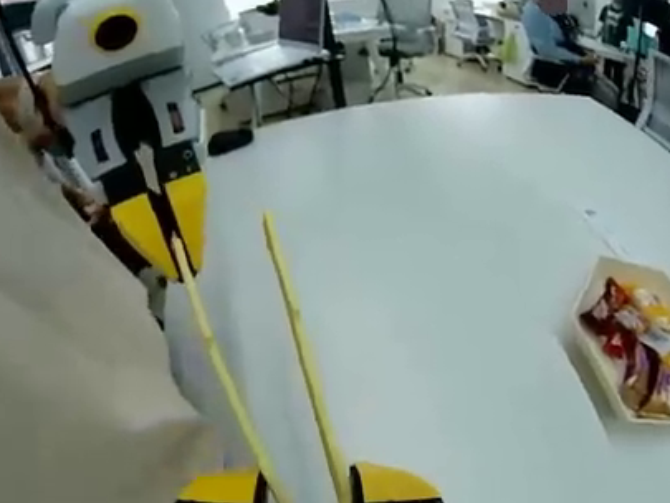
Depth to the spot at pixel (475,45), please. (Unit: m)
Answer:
approx. 3.519 m
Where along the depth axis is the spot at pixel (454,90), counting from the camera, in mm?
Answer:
approx. 2987 mm
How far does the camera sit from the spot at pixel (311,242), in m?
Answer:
approx. 0.421 m
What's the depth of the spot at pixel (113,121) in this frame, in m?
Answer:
approx. 0.162 m
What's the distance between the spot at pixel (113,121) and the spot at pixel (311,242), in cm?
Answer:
approx. 28.4 cm
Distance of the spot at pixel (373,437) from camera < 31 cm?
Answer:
yes
